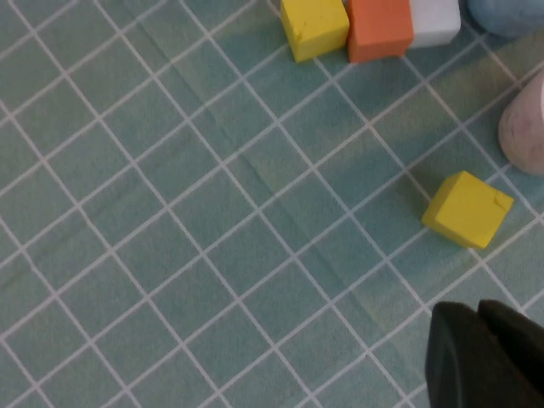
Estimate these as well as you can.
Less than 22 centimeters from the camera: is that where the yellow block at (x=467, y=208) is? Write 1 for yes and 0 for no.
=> 0
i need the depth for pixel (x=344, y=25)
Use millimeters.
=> Close to 357 millimeters.
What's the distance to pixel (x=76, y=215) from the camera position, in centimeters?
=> I'd say 39 centimeters.
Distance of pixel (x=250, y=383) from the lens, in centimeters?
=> Maybe 36 centimeters.
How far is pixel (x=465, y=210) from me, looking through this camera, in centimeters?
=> Depth: 33 centimeters.
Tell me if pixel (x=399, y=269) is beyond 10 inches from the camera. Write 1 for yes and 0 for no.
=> 1
